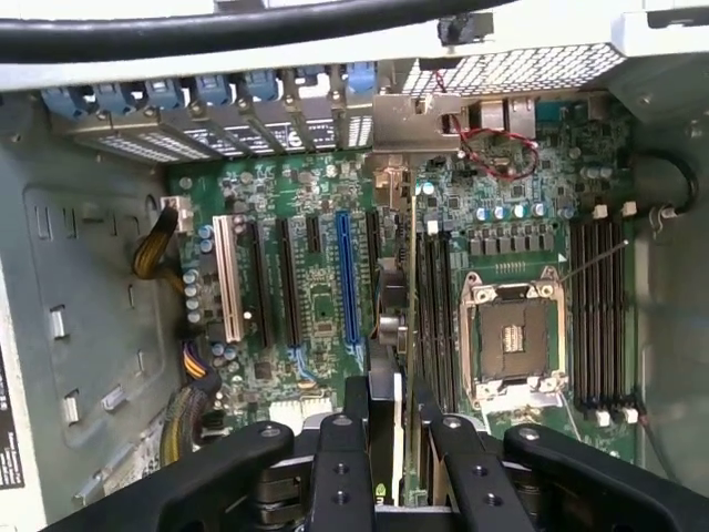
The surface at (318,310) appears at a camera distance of 312 mm.
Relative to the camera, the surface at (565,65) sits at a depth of 214 mm.
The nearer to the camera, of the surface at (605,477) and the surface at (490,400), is the surface at (605,477).
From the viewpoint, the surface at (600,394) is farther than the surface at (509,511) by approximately 248 mm.
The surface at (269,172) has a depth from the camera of 303 mm.
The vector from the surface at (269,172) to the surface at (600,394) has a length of 290 mm.
